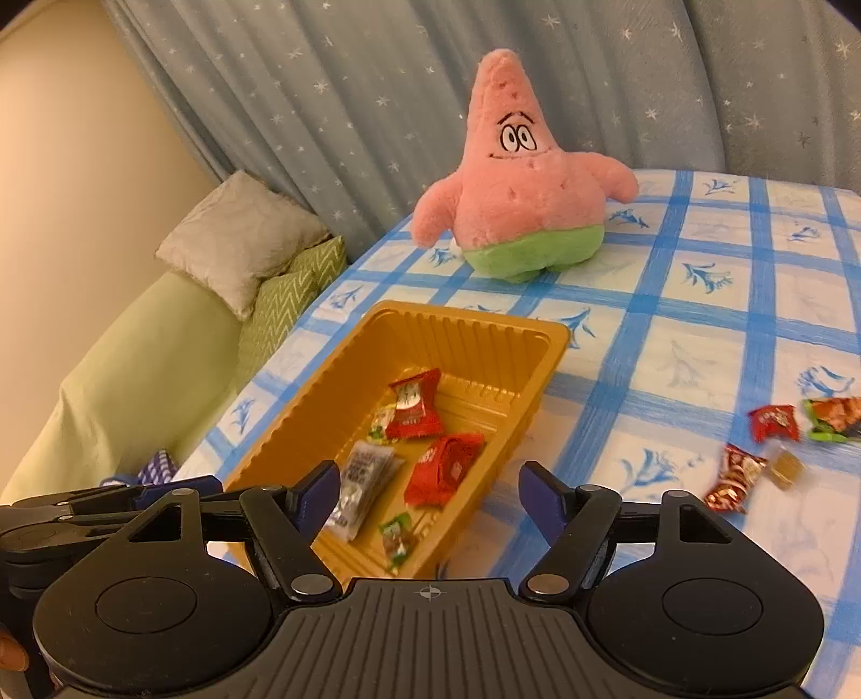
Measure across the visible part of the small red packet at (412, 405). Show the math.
Physical size: about 5.5 cm
Opposite edges: (411, 376), (415, 437)
Size in the image = sqrt((415 - 411)^2 + (437 - 376)^2) = 61 px
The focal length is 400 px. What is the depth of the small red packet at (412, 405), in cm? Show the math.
Depth = focal length * physical size / size in the image = 400 * 5.5 / 61 = 36.1 cm
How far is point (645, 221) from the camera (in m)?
0.412
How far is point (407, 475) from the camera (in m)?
0.322
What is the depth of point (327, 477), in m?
0.117
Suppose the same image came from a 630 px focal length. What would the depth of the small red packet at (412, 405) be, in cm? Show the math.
Depth = focal length * physical size / size in the image = 630 * 5.5 / 61 = 56.8 cm
